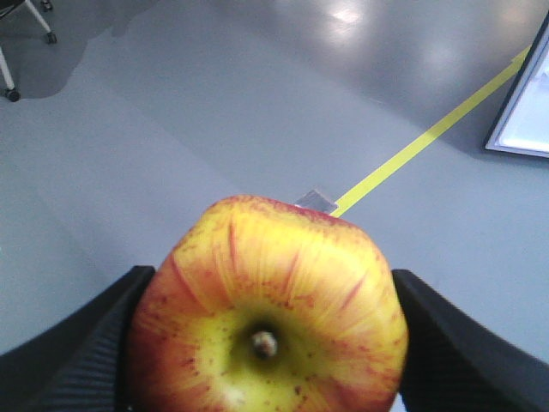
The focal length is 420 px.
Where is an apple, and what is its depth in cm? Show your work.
Location: (269, 312)
Edges: (138, 303), (399, 303)
Span in pixels = 399 - 138 = 261 px
True span ~ 6.3 cm
Distance from the camera = focal length * true span / span in pixels = 420 * 6.3 / 261 = 10.1 cm
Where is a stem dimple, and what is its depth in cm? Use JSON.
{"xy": [263, 341], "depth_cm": 10.2}
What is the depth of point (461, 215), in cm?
148.5
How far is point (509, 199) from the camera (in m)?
1.537
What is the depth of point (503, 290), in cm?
128.7
